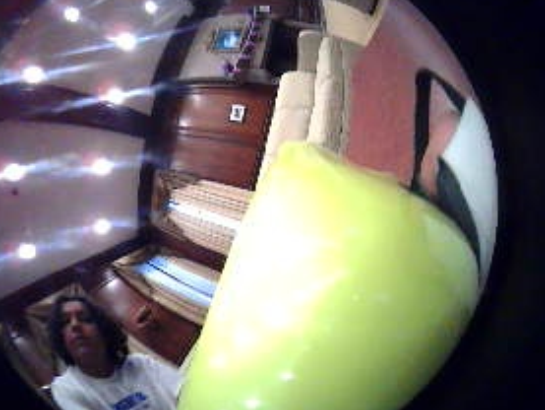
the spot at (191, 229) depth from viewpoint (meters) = 3.3
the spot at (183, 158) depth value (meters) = 3.1
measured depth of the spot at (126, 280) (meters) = 2.1
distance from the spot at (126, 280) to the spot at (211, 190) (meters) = 2.8
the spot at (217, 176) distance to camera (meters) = 3.1
